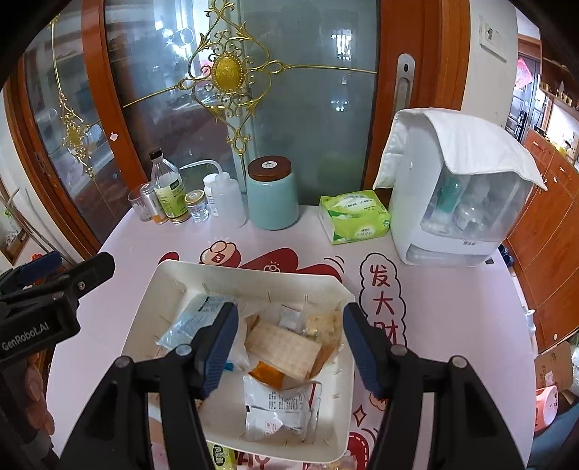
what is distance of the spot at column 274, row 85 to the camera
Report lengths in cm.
35.3 cm
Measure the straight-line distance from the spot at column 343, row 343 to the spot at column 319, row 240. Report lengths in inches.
9.2 in
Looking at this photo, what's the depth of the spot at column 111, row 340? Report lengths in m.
0.316 m
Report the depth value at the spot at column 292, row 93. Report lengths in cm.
36.5 cm
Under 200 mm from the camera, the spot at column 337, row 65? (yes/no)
no
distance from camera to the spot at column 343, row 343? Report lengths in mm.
288 mm
